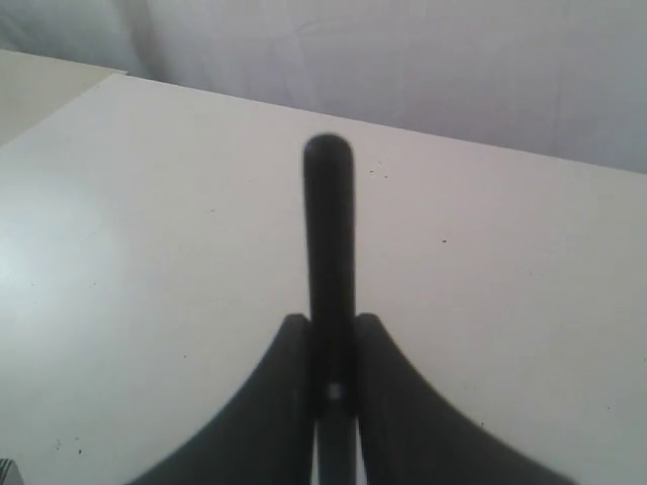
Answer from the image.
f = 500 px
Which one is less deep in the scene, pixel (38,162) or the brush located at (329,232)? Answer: the brush located at (329,232)
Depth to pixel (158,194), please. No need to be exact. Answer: 62 cm
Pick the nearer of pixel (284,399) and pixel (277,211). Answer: pixel (284,399)
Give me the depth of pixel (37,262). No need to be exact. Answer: 58 cm
